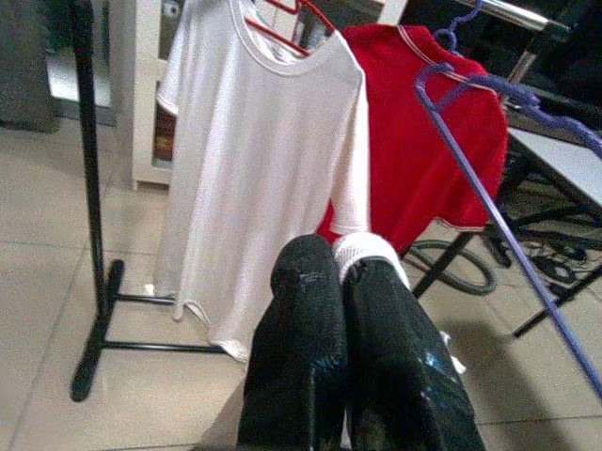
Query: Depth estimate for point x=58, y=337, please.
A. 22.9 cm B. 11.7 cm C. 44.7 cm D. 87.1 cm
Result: D.
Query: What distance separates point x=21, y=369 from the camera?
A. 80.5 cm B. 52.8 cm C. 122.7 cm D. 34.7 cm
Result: A.
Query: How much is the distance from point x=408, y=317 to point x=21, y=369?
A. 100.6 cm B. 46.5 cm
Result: A.
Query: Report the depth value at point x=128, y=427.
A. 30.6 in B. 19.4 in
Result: A.
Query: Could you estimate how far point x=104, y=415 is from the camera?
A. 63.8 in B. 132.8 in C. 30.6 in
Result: C.
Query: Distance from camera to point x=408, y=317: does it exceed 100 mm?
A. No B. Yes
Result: A.
